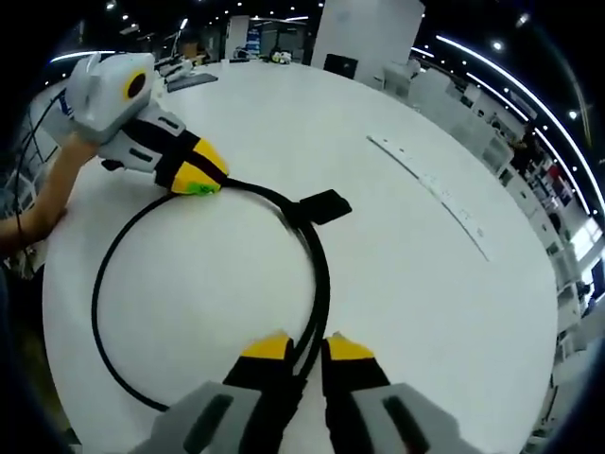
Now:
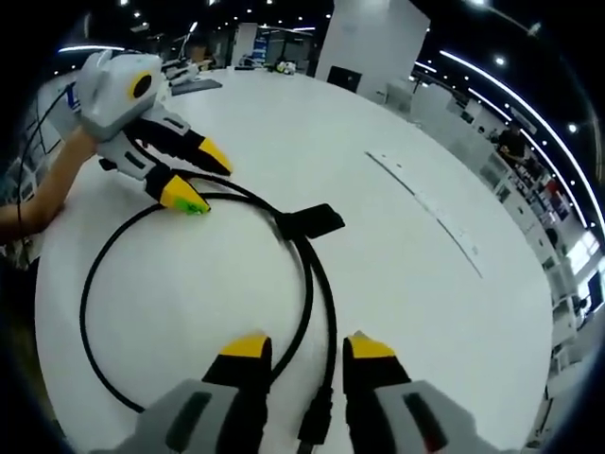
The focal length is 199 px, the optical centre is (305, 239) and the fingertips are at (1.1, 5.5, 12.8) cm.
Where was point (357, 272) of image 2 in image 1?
[366, 257]
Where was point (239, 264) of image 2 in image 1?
[250, 254]
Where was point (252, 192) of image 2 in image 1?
[255, 184]
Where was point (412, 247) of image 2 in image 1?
[419, 230]
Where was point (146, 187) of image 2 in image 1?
[155, 179]
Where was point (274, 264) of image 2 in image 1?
[284, 252]
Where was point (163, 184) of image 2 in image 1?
[173, 172]
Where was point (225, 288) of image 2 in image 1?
[237, 279]
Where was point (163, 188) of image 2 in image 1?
[174, 176]
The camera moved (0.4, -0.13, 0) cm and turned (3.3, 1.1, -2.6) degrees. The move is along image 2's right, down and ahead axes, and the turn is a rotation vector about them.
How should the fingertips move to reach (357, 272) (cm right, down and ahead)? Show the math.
In image 1: (366, 257)
Lens distortion: small
Without the rotation = (366, 257) rotated by (-3.3, -1.1, 2.6) degrees = (361, 271)
Shift in x = 361 - 357 = 4 px, too small to triangulate
Depth by eye ≈ 16.8 cm
Right of the camera ≈ 4.6 cm
Down from the camera ≈ 2.9 cm
Offset = (right, down, depth) - fingertips = (4.6, 2.9, 16.8) - (1.1, 5.5, 12.8) = (3.5, -2.6, 4.0) cm
If I closed now, would that point be between the fingertips? no
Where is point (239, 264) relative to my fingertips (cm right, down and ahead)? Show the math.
In image 1: (250, 254)
Lens distortion: small
Without the rotation = (250, 254) rotated by (-3.3, -1.1, 2.6) degrees = (245, 263)
Shift in x = 245 - 239 = 6 px, too small to triangulate
Depth by eye ≈ 15.1 cm
Right of the camera ≈ -5.2 cm
Down from the camera ≈ 2.0 cm
Offset = (right, down, depth) - fingertips = (-5.2, 2.0, 15.1) - (1.1, 5.5, 12.8) = (-6.3, -3.5, 2.3) cm
If I closed now, would that point be between the fingertips? no
